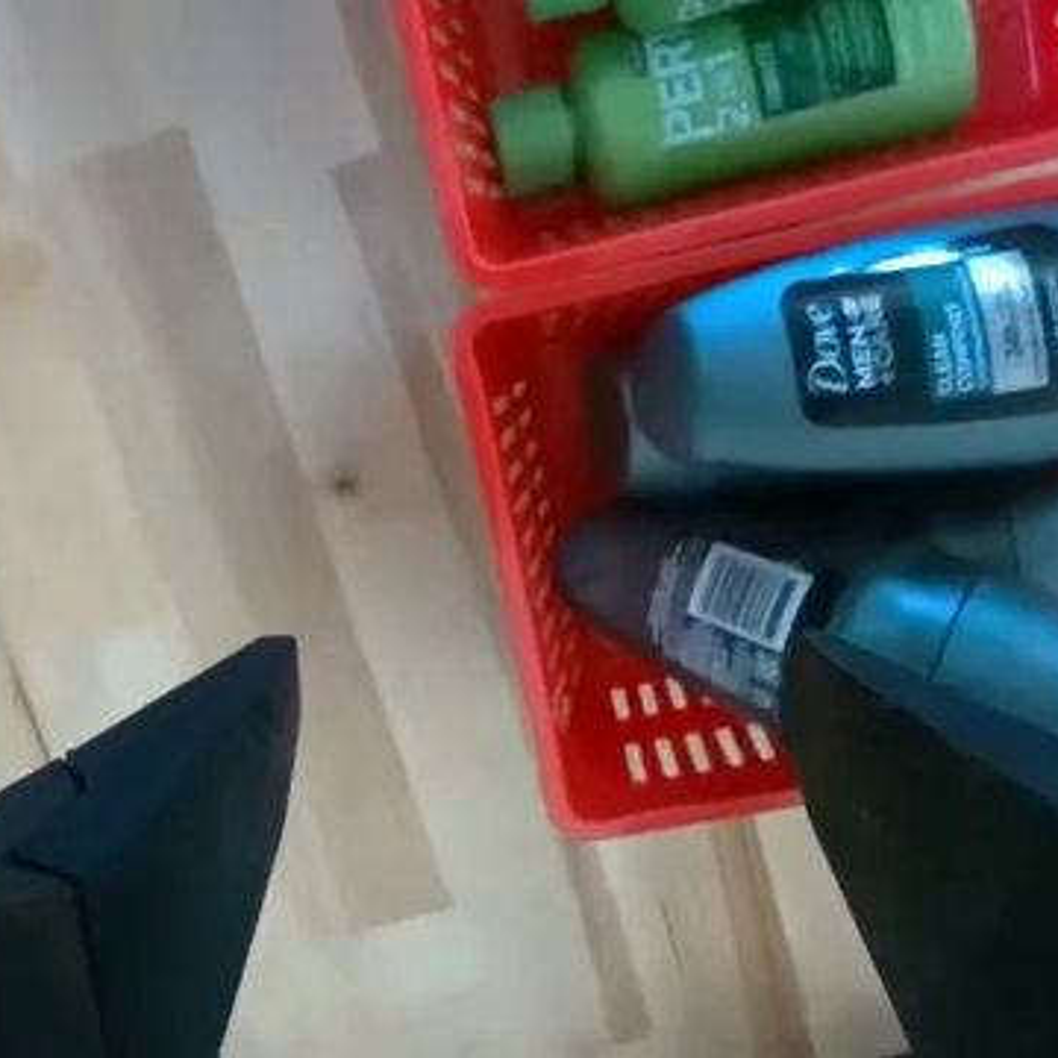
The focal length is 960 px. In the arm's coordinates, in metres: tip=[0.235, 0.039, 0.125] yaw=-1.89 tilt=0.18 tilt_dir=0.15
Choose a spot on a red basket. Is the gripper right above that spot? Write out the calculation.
Red basket: at (548, 662)
Where the gripper would land: (558, 501)
Error right in the image ≈ -0.001 m
Error up in the image ≈ -0.028 m
Image right, in the arm's axes = (cos(yaw), sin(yaw)) = (cos(-1.89), sin(-1.89)) = (-0.314, -0.949)
Image up, in the arm's axes = (-sin(yaw), cos(yaw)) = (0.949, -0.314)
Move = error right × image right + error up × image up = -0.001 × (-0.314, -0.949) + (-0.028) × (0.949, -0.314) = (-0.026, 0.010) m
Goal = tip + move = (0.235, 0.039) + (-0.026, 0.010) = (0.209, 0.049) m
Length of the move = √((-0.026)² + 0.010²) = 0.028 m
Lined up (within 0.02 m)? 0.028 ≥ 0.02, so no
